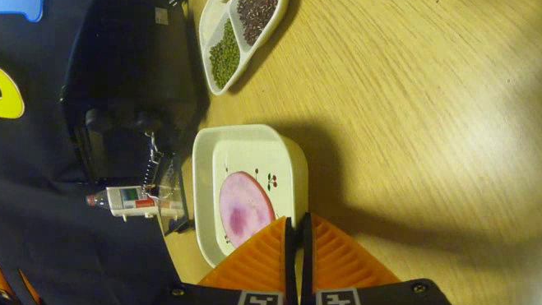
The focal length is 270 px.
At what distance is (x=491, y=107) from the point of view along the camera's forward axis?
80mm

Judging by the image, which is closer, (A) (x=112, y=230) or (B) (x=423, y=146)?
(B) (x=423, y=146)

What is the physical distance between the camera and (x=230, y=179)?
9.05 inches

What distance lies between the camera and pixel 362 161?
0.476 feet

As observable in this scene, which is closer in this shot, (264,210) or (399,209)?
(399,209)

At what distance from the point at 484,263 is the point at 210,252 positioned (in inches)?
9.43

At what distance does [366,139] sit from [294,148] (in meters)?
0.041

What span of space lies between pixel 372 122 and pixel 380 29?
6.0 centimetres

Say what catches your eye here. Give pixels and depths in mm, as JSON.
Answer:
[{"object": "white square plate", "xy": [239, 150], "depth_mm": 217}]

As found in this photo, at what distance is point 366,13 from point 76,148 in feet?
1.374

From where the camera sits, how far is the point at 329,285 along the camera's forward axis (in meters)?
0.083

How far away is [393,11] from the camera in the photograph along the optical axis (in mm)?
109

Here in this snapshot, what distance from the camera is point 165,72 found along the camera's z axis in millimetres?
303

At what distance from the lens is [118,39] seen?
0.922 feet

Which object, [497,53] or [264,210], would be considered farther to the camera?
[264,210]

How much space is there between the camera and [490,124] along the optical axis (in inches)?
3.21

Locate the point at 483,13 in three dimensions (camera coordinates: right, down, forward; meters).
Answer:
(0.093, -0.064, 0.070)

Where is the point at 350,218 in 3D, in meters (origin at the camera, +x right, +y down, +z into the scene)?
(0.049, 0.049, 0.157)
